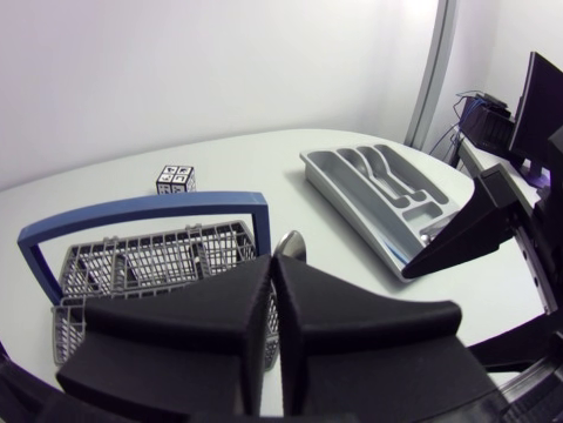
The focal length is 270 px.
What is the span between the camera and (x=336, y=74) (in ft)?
2.615

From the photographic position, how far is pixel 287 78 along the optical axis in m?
0.724

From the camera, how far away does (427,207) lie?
521 mm

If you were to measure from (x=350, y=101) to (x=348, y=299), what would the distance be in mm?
979

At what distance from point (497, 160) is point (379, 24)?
0.819 meters

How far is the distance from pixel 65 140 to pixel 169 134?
11.70 inches

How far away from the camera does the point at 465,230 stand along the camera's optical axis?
13.4 cm

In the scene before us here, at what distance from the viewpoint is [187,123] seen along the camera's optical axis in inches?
26.06

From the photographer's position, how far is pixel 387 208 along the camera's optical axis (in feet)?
1.595

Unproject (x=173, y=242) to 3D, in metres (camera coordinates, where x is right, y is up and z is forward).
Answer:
(-0.119, -0.036, 0.275)

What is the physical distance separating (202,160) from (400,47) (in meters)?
0.893

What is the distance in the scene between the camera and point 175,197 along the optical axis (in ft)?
0.567

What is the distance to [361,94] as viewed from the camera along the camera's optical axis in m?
0.911

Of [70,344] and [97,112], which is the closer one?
[70,344]

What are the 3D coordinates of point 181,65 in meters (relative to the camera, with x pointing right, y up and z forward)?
(-0.247, 0.357, 0.550)

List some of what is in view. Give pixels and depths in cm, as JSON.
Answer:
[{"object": "grey drawer tray", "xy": [346, 210], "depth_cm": 49.1}]

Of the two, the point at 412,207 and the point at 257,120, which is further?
the point at 257,120

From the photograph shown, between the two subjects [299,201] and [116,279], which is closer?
[116,279]
